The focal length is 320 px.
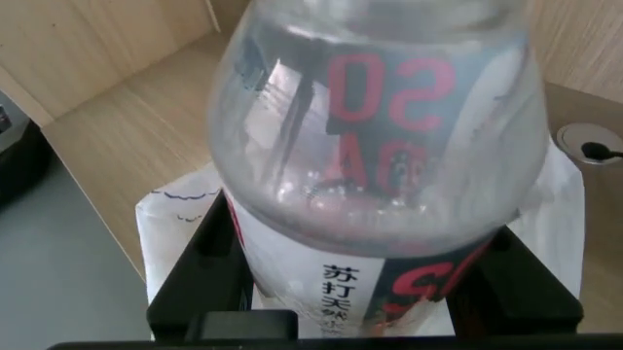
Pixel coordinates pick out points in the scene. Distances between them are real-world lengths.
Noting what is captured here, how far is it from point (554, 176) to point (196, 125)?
0.392 m

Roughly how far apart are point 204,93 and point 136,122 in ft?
0.338

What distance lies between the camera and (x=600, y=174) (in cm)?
30.3

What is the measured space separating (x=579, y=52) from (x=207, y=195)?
16.46 inches

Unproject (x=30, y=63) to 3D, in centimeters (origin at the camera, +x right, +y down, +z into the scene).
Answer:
(-38.2, -14.9, 43.2)

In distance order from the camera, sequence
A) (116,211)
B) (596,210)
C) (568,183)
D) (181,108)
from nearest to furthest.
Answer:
1. (568,183)
2. (596,210)
3. (116,211)
4. (181,108)

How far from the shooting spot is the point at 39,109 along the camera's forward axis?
46.5 cm

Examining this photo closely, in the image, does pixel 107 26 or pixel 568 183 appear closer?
pixel 568 183

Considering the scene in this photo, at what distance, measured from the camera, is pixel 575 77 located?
369mm

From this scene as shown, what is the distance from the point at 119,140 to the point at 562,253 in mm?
490

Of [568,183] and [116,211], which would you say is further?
[116,211]

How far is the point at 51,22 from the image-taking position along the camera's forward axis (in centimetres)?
42.8

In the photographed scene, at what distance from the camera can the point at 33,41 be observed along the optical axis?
1.391 feet

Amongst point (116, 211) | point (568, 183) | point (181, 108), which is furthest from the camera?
point (181, 108)

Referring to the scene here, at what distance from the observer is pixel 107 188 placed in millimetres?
374

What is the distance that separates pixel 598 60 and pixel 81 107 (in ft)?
2.250

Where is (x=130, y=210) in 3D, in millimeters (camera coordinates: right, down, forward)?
(-197, 40, 347)

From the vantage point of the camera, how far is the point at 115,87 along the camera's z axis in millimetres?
518

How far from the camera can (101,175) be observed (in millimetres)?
390

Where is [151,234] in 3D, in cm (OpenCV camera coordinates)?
(-10.1, 3.9, 20.0)

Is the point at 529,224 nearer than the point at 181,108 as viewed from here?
Yes

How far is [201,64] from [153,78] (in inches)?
3.23

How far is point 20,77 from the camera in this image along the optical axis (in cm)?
43.2
